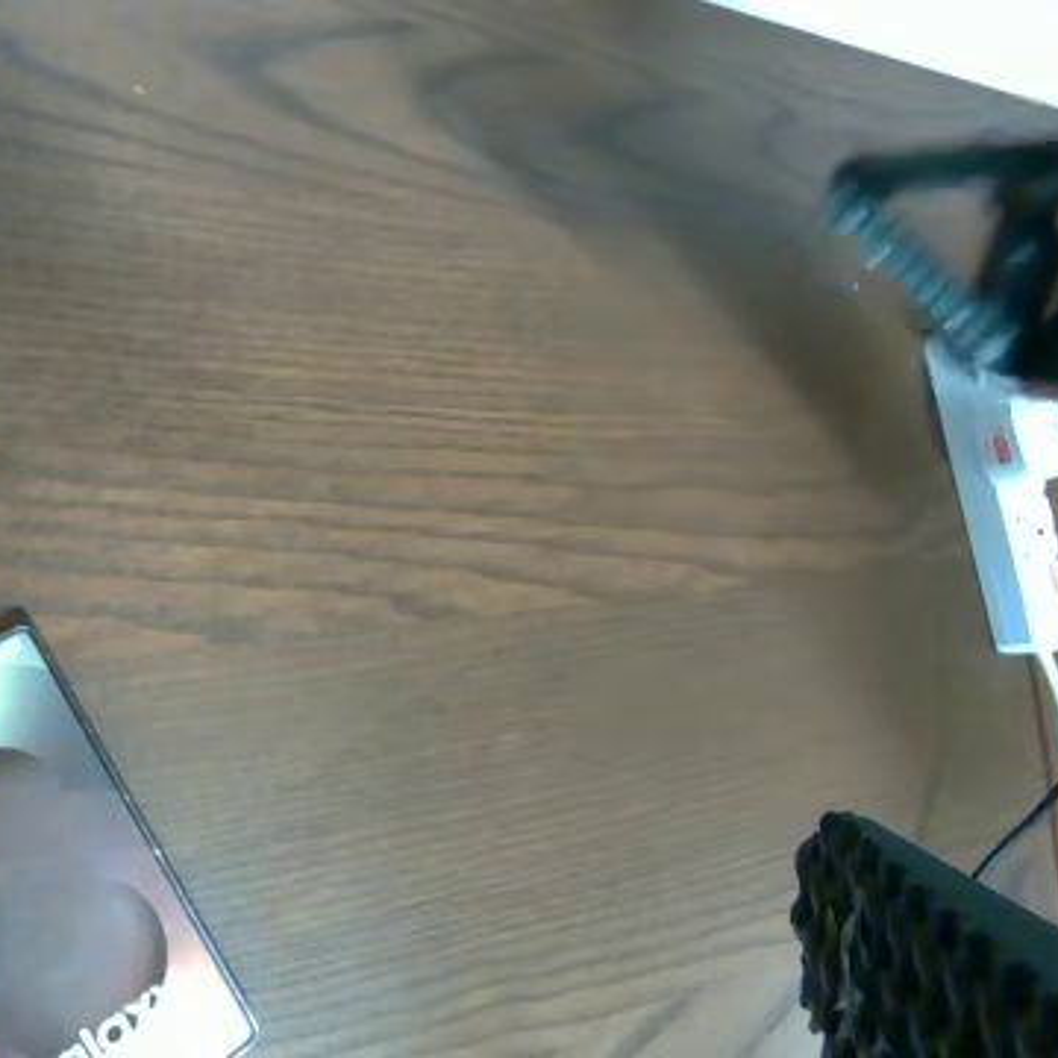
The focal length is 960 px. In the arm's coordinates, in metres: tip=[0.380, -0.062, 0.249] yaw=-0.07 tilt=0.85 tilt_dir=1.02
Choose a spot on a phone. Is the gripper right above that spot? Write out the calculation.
Phone: pixel (83, 971)
Going straight down, the gripper lands at: (27, 811)
Offset right in the image ~ 0.023 m
Offset up in the image ~ -0.050 m
Image right, in the arm's axes = (cos(yaw), sin(yaw)) = (cos(-0.07), sin(-0.07)) = (0.998, -0.070)
Image up, in the arm's axes = (-sin(yaw), cos(yaw)) = (0.070, 0.998)
Move = offset right * image right + offset up * image up = 0.023 * (0.998, -0.070) + (-0.050) * (0.070, 0.998) = (0.019, -0.052) m
New position = tip + move = (0.380, -0.062) + (0.019, -0.052) = (0.399, -0.114) m
Distance to move = sqrt(0.019**2 + (-0.052)**2) = 0.055 m
Lined up (within 0.02 m)? 0.055 >= 0.02, so no
